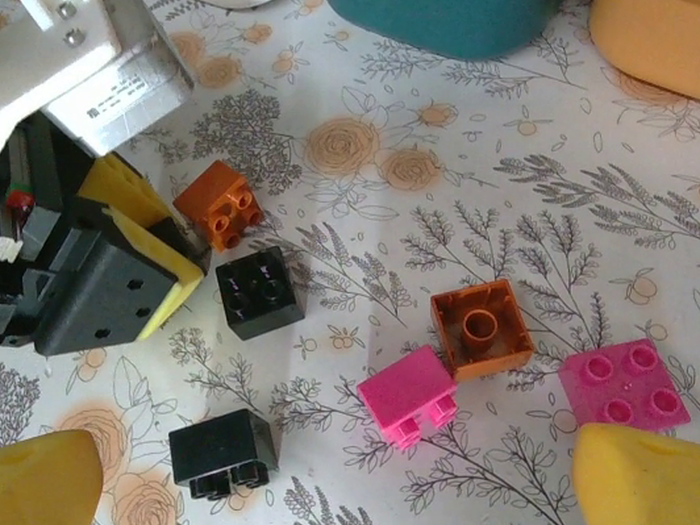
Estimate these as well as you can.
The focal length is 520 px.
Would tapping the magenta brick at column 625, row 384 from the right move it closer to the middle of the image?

Yes

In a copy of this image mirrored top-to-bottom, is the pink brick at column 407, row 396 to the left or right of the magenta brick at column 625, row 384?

Left

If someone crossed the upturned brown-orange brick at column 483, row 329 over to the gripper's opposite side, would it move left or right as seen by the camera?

Left

